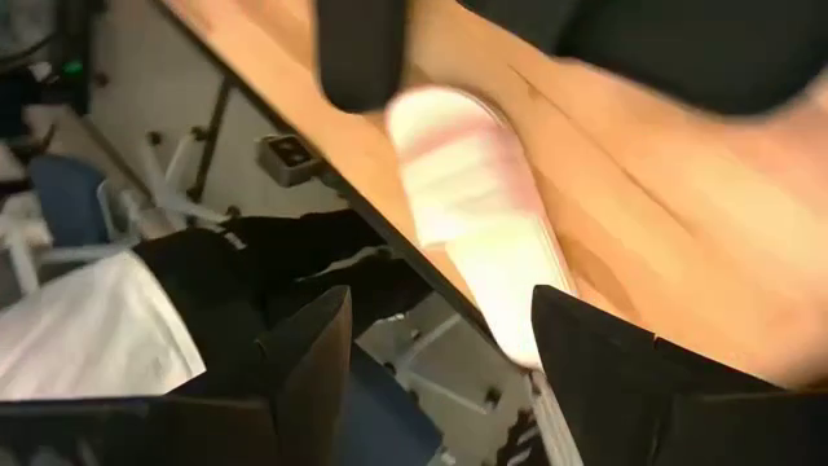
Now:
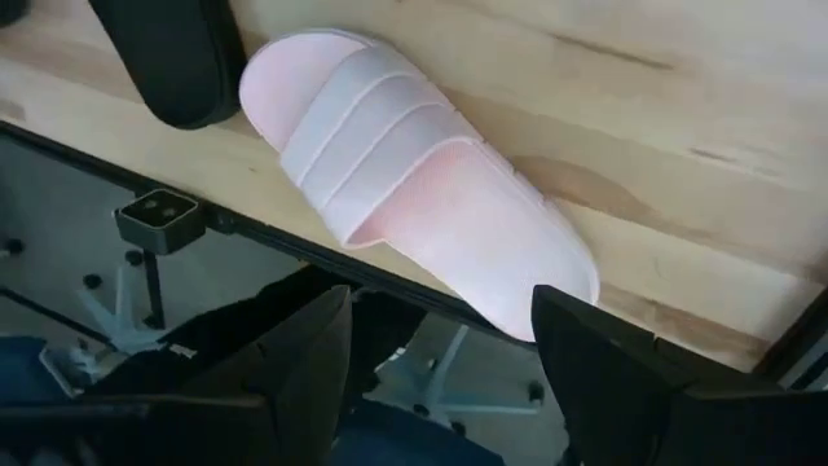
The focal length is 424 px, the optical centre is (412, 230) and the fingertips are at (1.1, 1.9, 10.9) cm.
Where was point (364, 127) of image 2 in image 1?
[473, 179]
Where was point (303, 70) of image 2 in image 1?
[446, 116]
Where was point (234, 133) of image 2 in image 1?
[369, 124]
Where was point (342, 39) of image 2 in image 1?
[483, 111]
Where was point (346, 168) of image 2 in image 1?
[450, 199]
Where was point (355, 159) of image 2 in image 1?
[459, 196]
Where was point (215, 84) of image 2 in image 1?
[376, 92]
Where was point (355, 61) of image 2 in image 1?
[485, 133]
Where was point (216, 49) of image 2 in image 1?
[391, 67]
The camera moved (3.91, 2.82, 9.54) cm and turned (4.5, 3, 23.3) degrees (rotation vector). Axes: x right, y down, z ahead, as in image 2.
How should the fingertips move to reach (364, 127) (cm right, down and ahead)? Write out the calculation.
In image 1: (473, 179)
Lens distortion: small
Corrected for the turn = (473, 179) rotated by (-4.5, -3, -23.3) degrees = (433, 197)
Disparity in y = 197 - 127 = 70 px
Pixels from centre = 197 - 230 = -33 px
Depth = (focal length · move down - pixels from centre · move ahead) / disparity = (424 · 2.82 - (-33) · 9.54) / 70 = (1195.68 - (-314.82)) / 70 = 1510.5 / 70 = 21.6 cm
Right of the camera = (x - centre x) · depth / focal length = (364 - 412) · 21.6 / 424 = -2.4 cm
Down from the camera = (y - centre y) · depth / focal length = (127 - 230) · 21.6 / 424 = -5.2 cm
From the fingertips = (right, down, depth) - fingertips = (-2.4, -5.2, 21.6) - (1.1, 1.9, 10.9) = (-3.5, -7.1, 10.7) cm
Between the fingers? no
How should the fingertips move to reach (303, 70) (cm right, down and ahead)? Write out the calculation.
In image 1: (446, 116)
Lens distortion: small
Corrected for the turn = (446, 116) rotated by (-4.5, -3, -23.3) degrees = (384, 151)
Disparity in x = 384 - 303 = 81 px
Pixels from centre = 384 - 412 = -28 px
Depth = (focal length · move right - pixels from centre · move ahead) / disparity = (424 · 3.91 - (-28) · 9.54) / 81 = (1657.84 - (-267.12)) / 81 = 1924.96 / 81 = 23.8 cm
Right of the camera = (x - centre x) · depth / focal length = (303 - 412) · 23.8 / 424 = -6.1 cm
Down from the camera = (y - centre y) · depth / focal length = (70 - 230) · 23.8 / 424 = -9.0 cm
From the fingertips = (right, down, depth) - fingertips = (-6.1, -9.0, 23.8) - (1.1, 1.9, 10.9) = (-7.2, -10.9, 12.9) cm
Between the fingers? no
